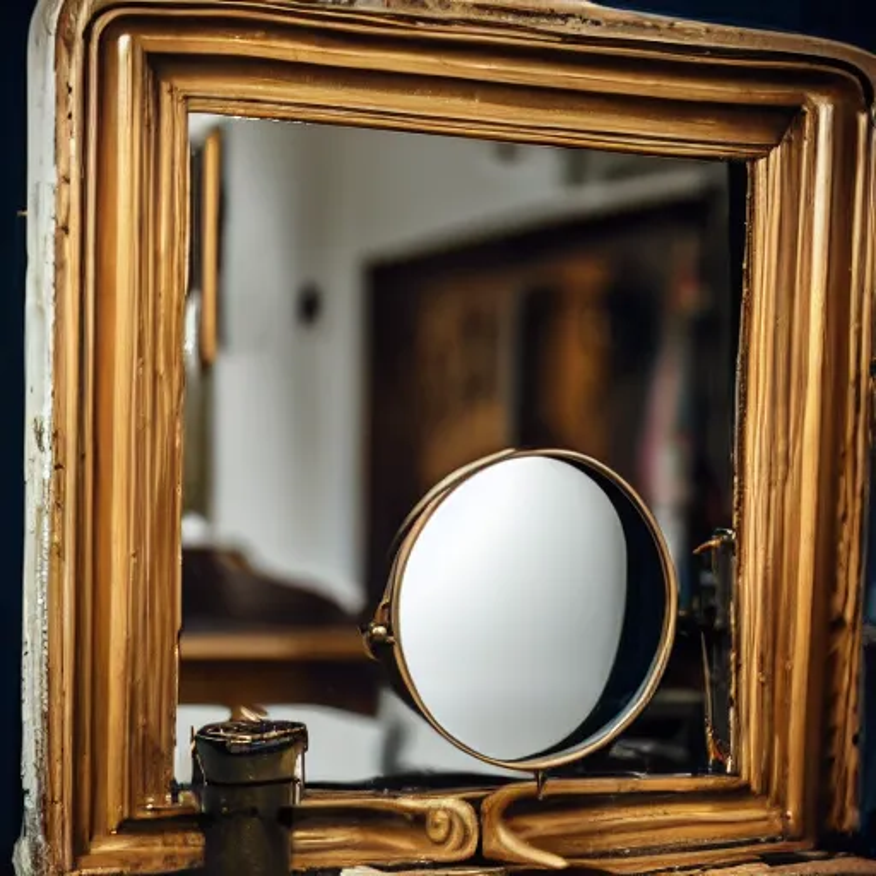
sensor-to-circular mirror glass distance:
102cm
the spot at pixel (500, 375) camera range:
101cm
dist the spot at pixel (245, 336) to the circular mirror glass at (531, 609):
21cm
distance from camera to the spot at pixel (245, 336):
98cm
